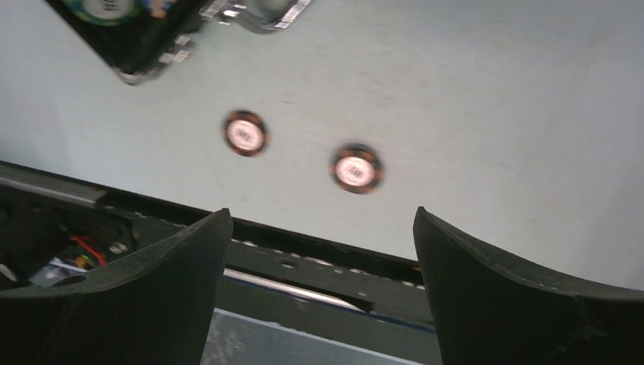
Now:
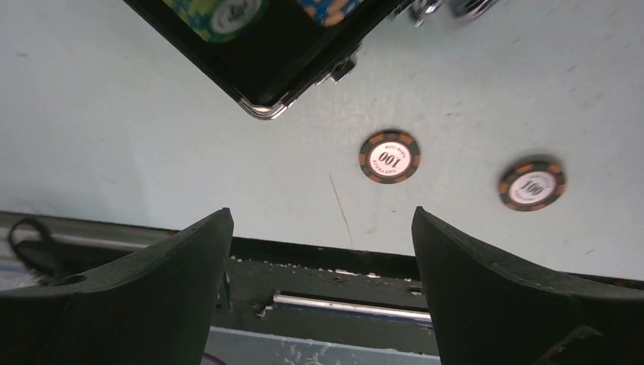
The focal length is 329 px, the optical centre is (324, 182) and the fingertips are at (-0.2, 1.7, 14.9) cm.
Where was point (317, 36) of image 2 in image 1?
[151, 24]
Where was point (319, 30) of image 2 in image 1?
[152, 20]
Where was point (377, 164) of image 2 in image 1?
[236, 138]
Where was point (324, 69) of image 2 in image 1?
[163, 49]
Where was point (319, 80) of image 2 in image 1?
[160, 57]
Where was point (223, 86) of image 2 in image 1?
[102, 56]
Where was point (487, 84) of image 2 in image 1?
[307, 80]
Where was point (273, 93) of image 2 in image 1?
[133, 64]
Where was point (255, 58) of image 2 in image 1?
[126, 40]
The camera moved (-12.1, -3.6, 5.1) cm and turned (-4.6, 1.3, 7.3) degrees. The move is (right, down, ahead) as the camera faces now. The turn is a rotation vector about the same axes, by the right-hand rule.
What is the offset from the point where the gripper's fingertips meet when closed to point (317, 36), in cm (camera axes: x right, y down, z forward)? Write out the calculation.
In image 1: (151, 24)
Lens distortion: small
Corrected for the turn = (151, 24) rotated by (4.6, -1.3, -7.3) degrees = (112, 13)
Parallax in x = 112 - 317 = -205 px
Pixels from centre = 112 - 324 = -212 px
Depth = (focal length · move right - pixels from centre · move ahead) / parallax = (329 · (-12.1) - (-212) · 5.1) / (-205) = (-3980.9 - (-1081.2)) / (-205) = -2899.7 / (-205) = 14.1 cm
Right of the camera = (x - centre x) · depth / focal length = (317 - 324) · 14.1 / 329 = -0.3 cm
Down from the camera = (y - centre y) · depth / focal length = (36 - 182) · 14.1 / 329 = -6.3 cm
Offset = (right, down, depth) - fingertips = (-0.3, -6.3, 14.1) - (-0.2, 1.7, 14.9) = (-0.1, -8.0, -0.8) cm
Between the fingers? no
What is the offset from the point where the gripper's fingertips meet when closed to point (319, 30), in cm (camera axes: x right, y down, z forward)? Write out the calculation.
In image 1: (152, 20)
Lens distortion: small
Corrected for the turn = (152, 20) rotated by (4.6, -1.3, -7.3) degrees = (113, 9)
Parallax in x = 113 - 319 = -206 px
Pixels from centre = 113 - 324 = -211 px
Depth = (focal length · move right - pixels from centre · move ahead) / parallax = (329 · (-12.1) - (-211) · 5.1) / (-206) = (-3980.9 - (-1076.1)) / (-206) = -2904.8 / (-206) = 14.1 cm
Right of the camera = (x - centre x) · depth / focal length = (319 - 324) · 14.1 / 329 = -0.2 cm
Down from the camera = (y - centre y) · depth / focal length = (30 - 182) · 14.1 / 329 = -6.5 cm
Offset = (right, down, depth) - fingertips = (-0.2, -6.5, 14.1) - (-0.2, 1.7, 14.9) = (0.0, -8.2, -0.8) cm
Between the fingers? no
